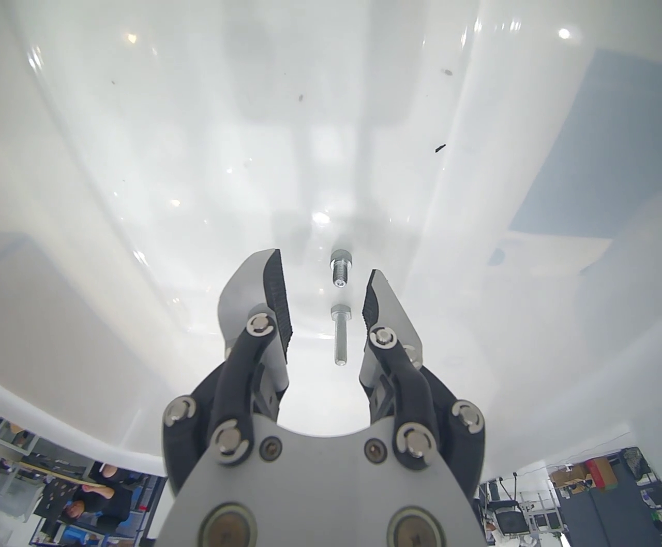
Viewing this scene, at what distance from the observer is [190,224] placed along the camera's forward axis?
13.7 cm

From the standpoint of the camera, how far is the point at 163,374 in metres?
0.283

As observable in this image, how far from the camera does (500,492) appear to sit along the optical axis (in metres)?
3.823

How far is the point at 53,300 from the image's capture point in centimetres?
17.3

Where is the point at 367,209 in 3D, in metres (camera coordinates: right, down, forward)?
(0.023, -0.034, 0.124)

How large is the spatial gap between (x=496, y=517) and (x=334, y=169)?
16.411 feet

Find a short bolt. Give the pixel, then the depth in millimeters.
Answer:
(340, 268), 139 millimeters

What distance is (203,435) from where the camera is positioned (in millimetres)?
67

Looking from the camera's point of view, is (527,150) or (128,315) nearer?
(527,150)

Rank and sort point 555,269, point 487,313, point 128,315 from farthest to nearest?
point 128,315
point 487,313
point 555,269

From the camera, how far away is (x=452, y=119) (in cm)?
9.5

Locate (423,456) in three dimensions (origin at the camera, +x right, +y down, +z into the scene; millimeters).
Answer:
(24, 42, 56)

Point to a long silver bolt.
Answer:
[340, 334]

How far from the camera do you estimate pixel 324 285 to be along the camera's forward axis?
16.3 cm

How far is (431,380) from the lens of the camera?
0.082 metres

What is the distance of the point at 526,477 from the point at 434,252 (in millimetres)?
5832

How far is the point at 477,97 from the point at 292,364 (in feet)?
0.760

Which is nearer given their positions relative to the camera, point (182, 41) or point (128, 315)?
point (182, 41)

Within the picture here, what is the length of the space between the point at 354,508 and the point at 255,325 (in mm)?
58
